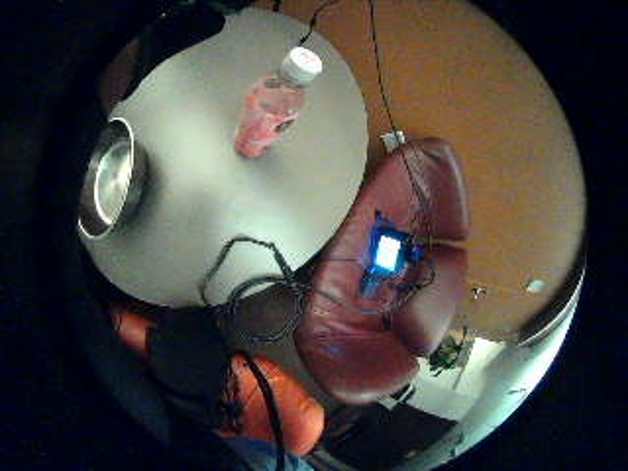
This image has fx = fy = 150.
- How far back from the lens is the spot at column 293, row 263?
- 0.32 m.
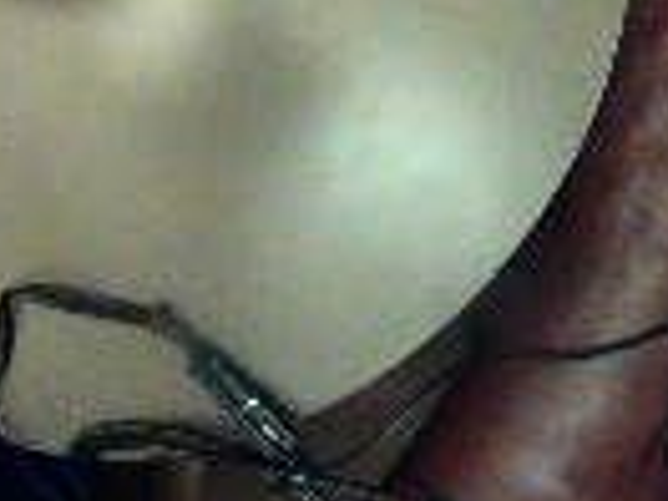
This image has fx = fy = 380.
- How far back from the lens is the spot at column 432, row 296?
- 0.14 m.
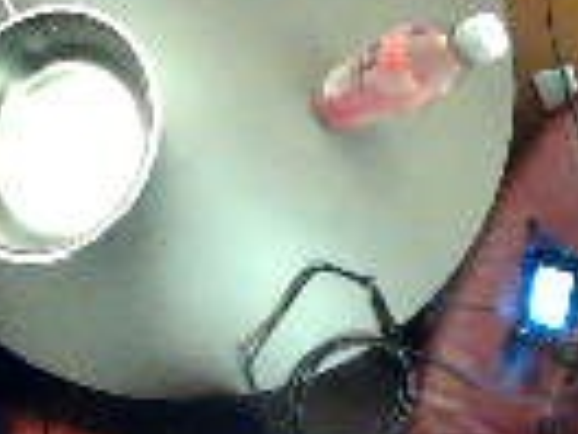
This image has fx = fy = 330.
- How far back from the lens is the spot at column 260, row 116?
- 0.33 m.
